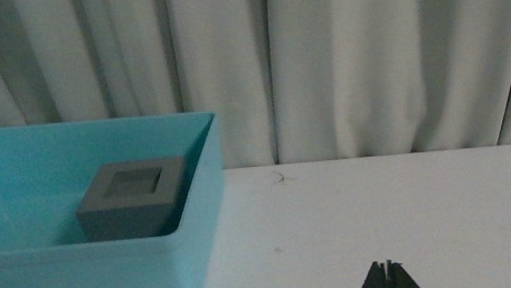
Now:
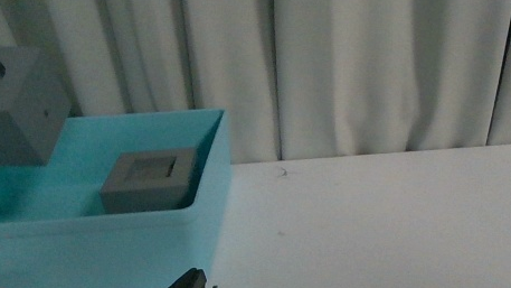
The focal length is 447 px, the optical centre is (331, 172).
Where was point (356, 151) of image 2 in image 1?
[358, 153]
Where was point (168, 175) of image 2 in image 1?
[153, 190]
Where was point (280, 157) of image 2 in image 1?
[276, 160]
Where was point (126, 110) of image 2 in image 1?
[108, 111]
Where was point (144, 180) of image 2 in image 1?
[127, 197]
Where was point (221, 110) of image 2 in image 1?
[212, 113]
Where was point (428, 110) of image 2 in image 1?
[436, 109]
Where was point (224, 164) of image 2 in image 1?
[215, 172]
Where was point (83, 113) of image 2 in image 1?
[60, 115]
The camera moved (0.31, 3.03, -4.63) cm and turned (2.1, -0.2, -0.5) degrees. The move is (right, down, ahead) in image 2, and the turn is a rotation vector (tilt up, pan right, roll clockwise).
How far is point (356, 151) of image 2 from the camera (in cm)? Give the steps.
Match in image 1: (358, 153)
Lens distortion: small
With the camera's turn undone = (358, 153) rotated by (-2.1, 0.2, 0.5) degrees = (360, 170)
Parallax in y = 170 - 151 = 19 px
Pixels from centre = 170 - 172 = -2 px
Depth = (focal length * move down - pixels from centre * move ahead) / parallax = (447 * 3.03 - (-2) * (-4.63)) / 19 = (1354.41 - 9.26) / 19 = 1345.15 / 19 = 70.8 cm
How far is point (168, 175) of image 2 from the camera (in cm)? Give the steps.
Match in image 1: (153, 190)
Lens distortion: small
With the camera's turn undone = (153, 190) rotated by (-2.1, 0.2, 0.5) degrees = (154, 205)
Parallax in y = 205 - 175 = 30 px
Pixels from centre = 205 - 172 = 33 px
Depth = (focal length * move down - pixels from centre * move ahead) / parallax = (447 * 3.03 - 33 * (-4.63)) / 30 = (1354.41 - (-152.79)) / 30 = 1507.2 / 30 = 50.2 cm
